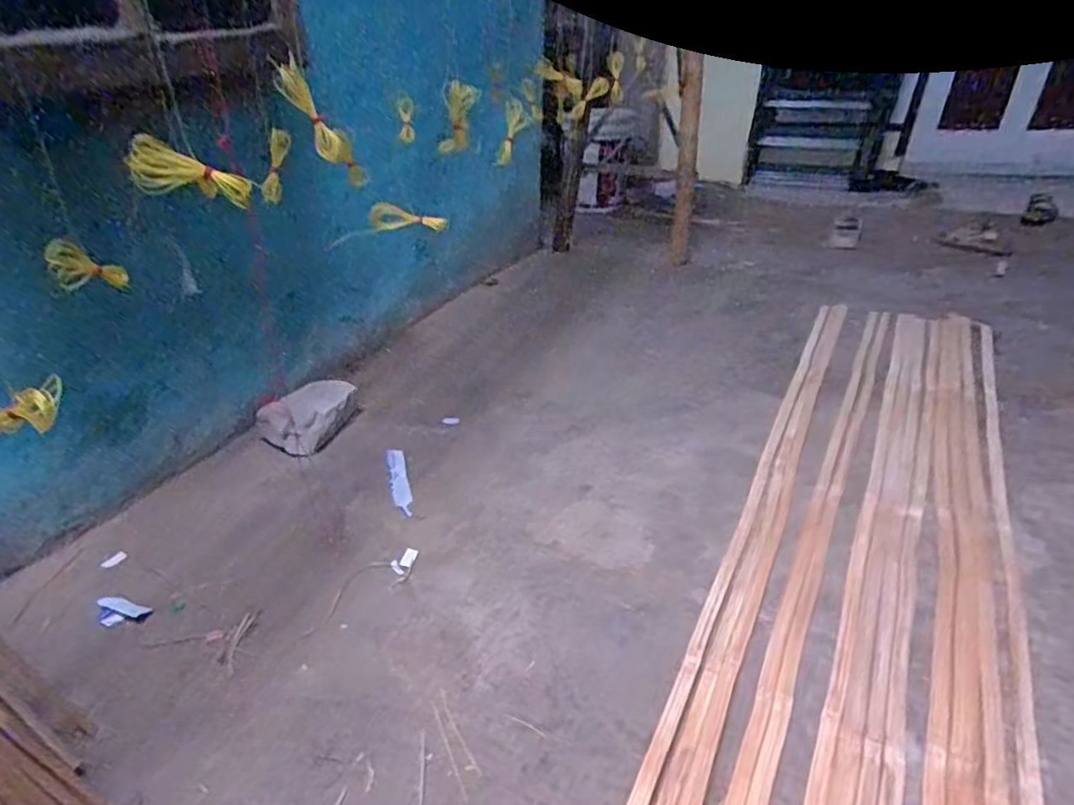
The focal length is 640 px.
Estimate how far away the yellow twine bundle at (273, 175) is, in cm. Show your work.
Endpoints: (281, 129), (269, 204)
Real size ~ 10.5 cm
Size in the image = sqrt((281 - 269)**2 + (204 - 129)**2) = 76 px
Distance from the camera = focal length * real size / size in the image = 640 * 10.5 / 76 = 88.4 cm
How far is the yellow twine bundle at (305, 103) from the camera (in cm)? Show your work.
Endpoints: (280, 63), (338, 164)
Real size ~ 11.6 cm
Size in the image = sqrt((338 - 280)**2 + (164 - 63)**2) = 116 px
Distance from the camera = focal length * real size / size in the image = 640 * 11.6 / 116 = 64.0 cm
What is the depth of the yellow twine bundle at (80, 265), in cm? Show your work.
Endpoints: (45, 246), (126, 287)
Real size ~ 9.7 cm
Size in the image = sqrt((126 - 45)**2 + (287 - 246)**2) = 91 px
Distance from the camera = focal length * real size / size in the image = 640 * 9.7 / 91 = 68.2 cm
